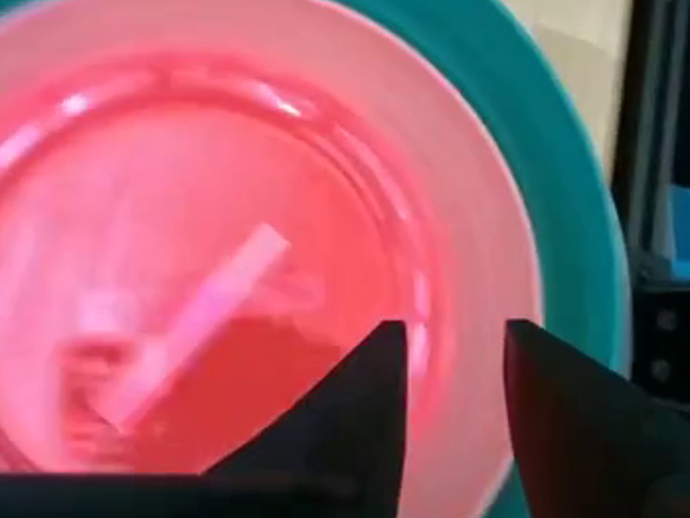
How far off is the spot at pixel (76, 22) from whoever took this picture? Approximately 17.8 cm
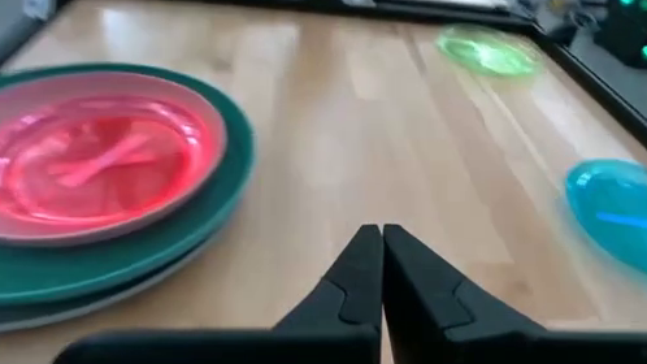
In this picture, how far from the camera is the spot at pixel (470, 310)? Approximately 6.3 cm
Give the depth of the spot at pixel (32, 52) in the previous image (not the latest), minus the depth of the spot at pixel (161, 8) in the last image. -45.4 cm
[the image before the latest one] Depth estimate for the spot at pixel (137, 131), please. Approximately 19.4 cm
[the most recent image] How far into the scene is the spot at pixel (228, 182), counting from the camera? Approximately 31.3 cm
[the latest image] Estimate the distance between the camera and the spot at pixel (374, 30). Approximately 65.4 cm
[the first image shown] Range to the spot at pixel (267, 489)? Approximately 3.6 cm
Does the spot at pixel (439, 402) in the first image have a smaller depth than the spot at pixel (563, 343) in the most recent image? No
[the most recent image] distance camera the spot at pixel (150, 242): Approximately 27.1 cm
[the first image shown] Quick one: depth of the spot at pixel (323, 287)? Approximately 20.8 cm
